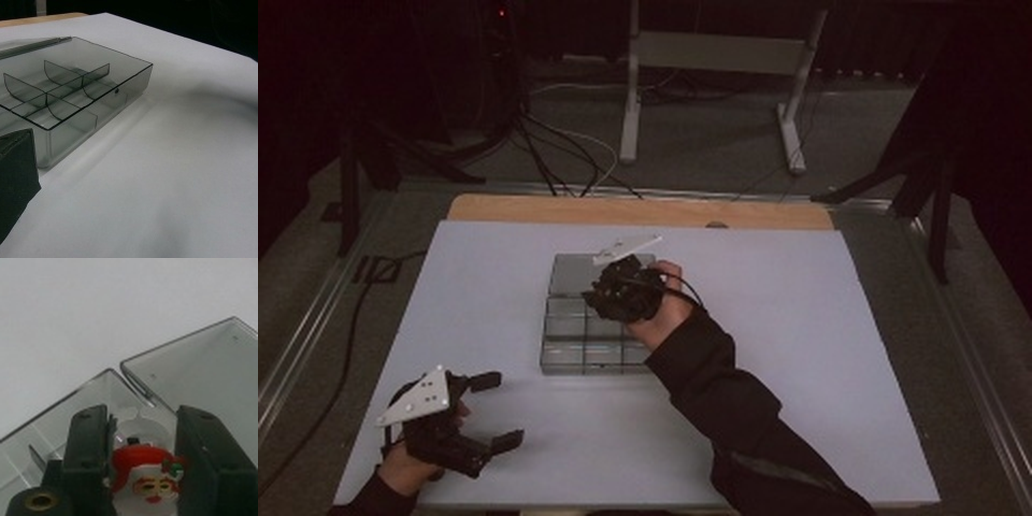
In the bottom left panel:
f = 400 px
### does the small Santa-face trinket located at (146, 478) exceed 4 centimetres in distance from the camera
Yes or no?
Yes

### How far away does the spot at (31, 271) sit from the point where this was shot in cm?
34.2

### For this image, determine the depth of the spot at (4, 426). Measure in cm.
25.3

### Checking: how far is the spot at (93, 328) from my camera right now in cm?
30.7

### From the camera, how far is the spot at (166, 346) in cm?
29.8

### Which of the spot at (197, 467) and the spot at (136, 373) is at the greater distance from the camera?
spot at (136, 373)

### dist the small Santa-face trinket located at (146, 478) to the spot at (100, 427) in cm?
1.7

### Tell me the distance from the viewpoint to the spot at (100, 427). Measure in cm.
9.3

